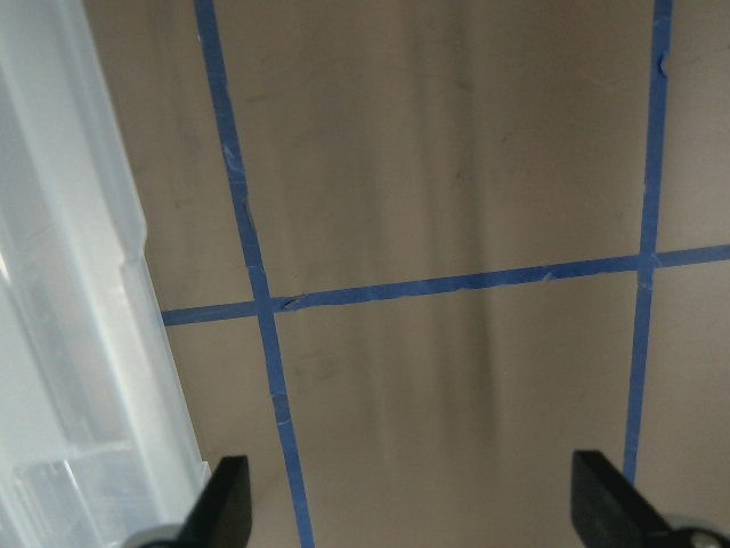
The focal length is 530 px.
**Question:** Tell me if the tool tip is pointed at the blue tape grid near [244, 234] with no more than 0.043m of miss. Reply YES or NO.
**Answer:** NO

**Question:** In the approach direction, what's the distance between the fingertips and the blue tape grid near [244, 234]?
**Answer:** Approximately 0.157m

